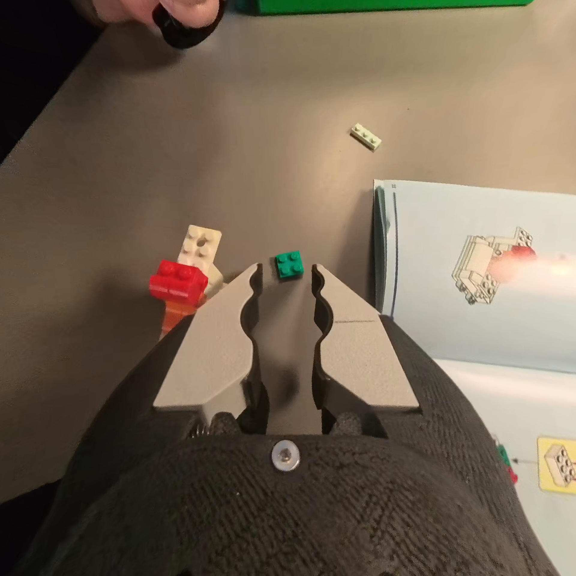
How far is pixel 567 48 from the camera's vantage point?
0.222 meters

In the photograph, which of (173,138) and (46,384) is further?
(173,138)

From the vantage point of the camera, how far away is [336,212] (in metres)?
0.174

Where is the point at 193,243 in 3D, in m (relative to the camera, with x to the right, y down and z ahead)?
(-0.047, -0.022, 0.120)

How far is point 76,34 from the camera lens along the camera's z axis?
0.201 meters

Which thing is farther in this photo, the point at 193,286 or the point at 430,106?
the point at 430,106

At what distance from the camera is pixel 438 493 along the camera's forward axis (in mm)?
45

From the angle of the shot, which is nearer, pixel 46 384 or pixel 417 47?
pixel 46 384

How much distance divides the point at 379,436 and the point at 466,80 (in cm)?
29.4

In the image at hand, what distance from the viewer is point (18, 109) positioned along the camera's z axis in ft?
0.596

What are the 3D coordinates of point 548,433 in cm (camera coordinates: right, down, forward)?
(14.9, 8.3, 13.8)

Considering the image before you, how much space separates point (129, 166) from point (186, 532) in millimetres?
213

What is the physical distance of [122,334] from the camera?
14.8 centimetres

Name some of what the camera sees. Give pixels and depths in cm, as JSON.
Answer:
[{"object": "table", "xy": [187, 140], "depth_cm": 18.5}]

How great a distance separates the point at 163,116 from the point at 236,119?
0.185ft

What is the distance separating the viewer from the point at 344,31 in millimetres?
220

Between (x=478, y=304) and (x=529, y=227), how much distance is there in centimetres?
6.4

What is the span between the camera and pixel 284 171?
18.1 centimetres
